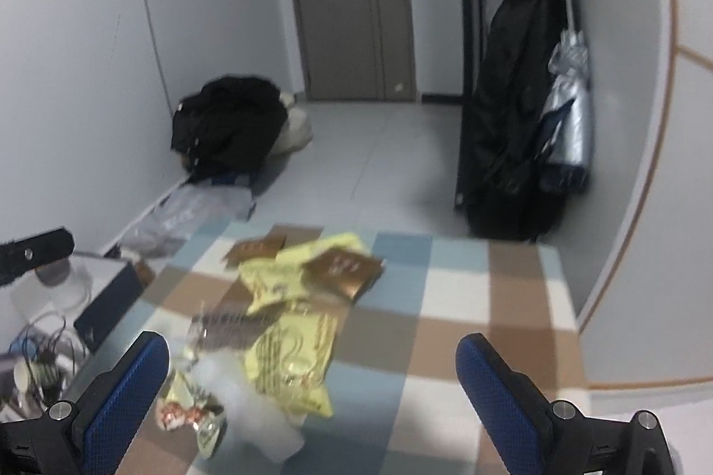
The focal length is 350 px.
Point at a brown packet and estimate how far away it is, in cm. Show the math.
Pixel: (343, 272)
Edge pixels: (313, 259), (373, 283)
Apparent size = sqrt((373 - 313)^2 + (283 - 259)^2) = 65 px
Actual size: about 6.1 cm
Depth = focal length * actual size / apparent size = 350 * 6.1 / 65 = 32.8 cm
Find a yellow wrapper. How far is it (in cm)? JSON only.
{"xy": [287, 363], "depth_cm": 22.0}
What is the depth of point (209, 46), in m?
1.432
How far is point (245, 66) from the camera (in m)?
1.767
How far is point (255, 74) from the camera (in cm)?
188.5
